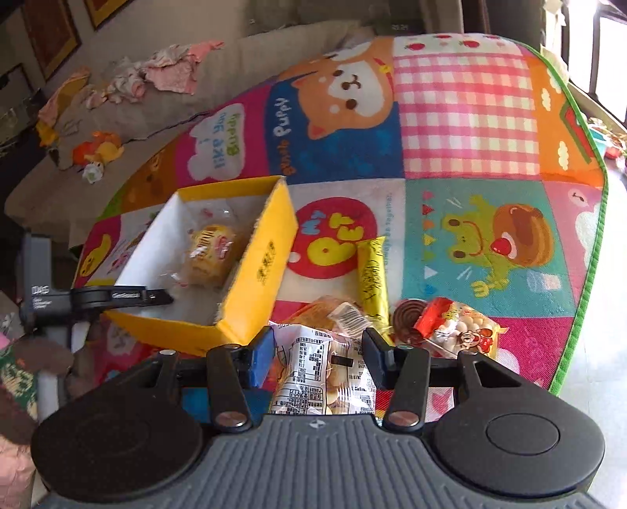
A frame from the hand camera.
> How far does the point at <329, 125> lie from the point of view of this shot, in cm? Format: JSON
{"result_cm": 37.5}
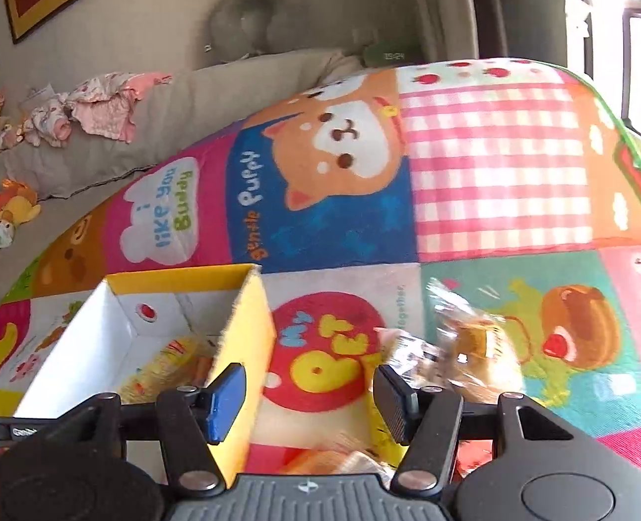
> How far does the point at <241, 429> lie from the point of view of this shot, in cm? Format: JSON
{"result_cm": 23.3}
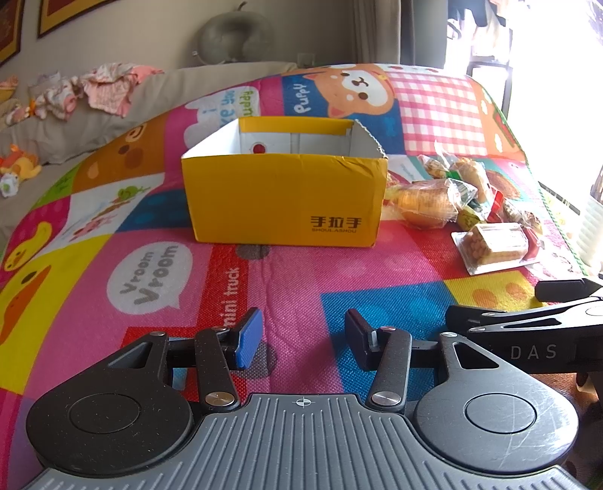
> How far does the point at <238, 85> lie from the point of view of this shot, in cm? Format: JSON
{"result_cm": 44.5}
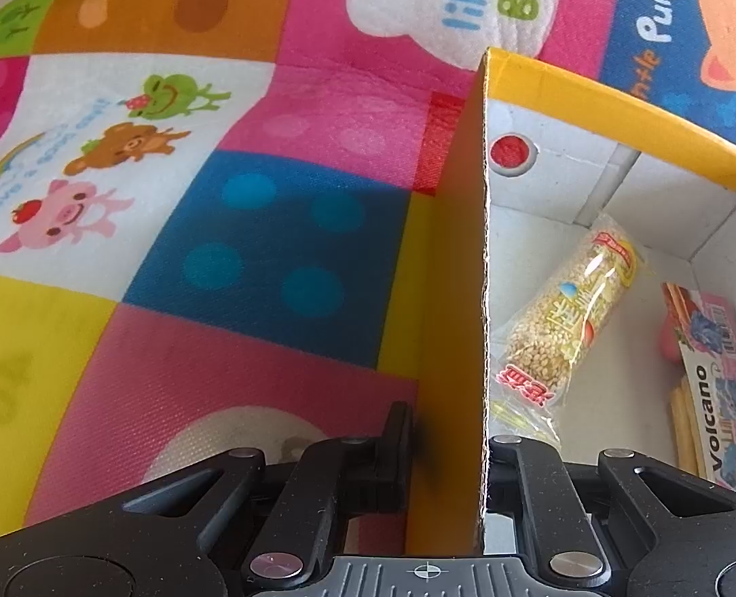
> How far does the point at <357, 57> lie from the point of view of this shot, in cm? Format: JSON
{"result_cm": 28.5}
